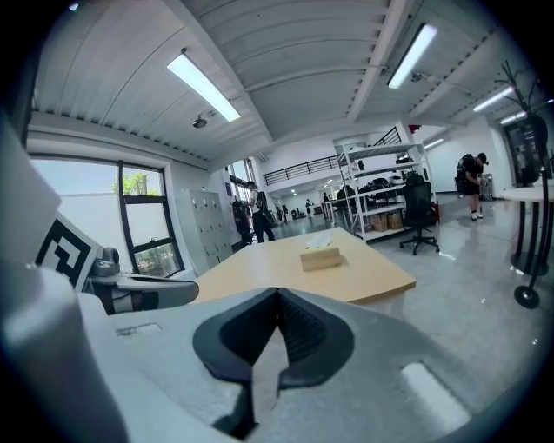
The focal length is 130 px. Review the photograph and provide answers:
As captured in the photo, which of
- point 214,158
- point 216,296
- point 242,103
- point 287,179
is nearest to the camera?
point 216,296

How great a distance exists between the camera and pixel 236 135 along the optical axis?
2.394m

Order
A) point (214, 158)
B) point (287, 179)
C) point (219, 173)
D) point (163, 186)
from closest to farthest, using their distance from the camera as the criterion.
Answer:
point (163, 186) < point (214, 158) < point (219, 173) < point (287, 179)

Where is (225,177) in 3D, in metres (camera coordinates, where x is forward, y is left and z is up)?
(3.877, 1.610, 1.377)

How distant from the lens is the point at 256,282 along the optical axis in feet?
1.803

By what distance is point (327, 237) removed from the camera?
1.795 feet

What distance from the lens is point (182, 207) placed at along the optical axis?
204.8 centimetres

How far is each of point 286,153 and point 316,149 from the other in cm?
117.1

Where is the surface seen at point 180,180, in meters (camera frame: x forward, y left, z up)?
(2.274, 1.958, 0.838)

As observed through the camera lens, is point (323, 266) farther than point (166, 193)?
No

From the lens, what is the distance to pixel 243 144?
9.126 feet

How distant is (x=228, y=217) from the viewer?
366.6 cm

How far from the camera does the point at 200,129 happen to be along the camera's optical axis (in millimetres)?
1864

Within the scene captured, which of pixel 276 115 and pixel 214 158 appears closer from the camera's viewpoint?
pixel 276 115

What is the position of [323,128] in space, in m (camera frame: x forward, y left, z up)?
(2.453, -1.023, 2.043)

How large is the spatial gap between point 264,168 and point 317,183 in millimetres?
2230

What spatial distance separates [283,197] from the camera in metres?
5.347

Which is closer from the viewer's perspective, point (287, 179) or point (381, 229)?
point (381, 229)

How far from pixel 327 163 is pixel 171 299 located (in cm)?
549.9

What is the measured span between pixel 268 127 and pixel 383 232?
10.144 feet

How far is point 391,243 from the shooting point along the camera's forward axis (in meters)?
1.874

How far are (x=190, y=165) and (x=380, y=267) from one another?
3.518m

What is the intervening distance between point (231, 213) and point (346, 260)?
147.69 inches
